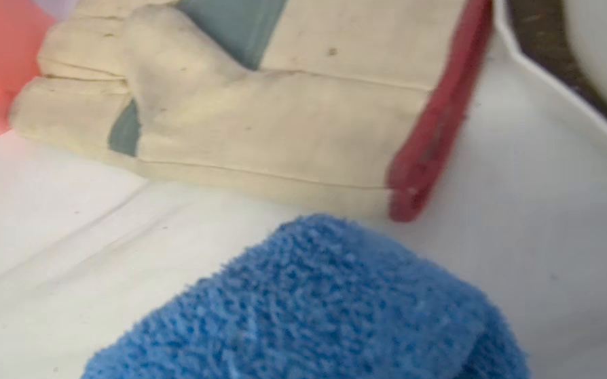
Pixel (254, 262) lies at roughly 3.1 inches from the camera.
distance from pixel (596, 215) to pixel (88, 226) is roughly 8.1 inches
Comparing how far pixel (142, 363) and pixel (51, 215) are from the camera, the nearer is pixel (142, 363).
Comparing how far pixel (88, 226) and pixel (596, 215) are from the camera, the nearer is pixel (596, 215).
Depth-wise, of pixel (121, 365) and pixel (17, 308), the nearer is pixel (121, 365).
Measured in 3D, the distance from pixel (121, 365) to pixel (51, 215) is 7.7 inches.
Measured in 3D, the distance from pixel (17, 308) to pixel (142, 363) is 7.6 inches.
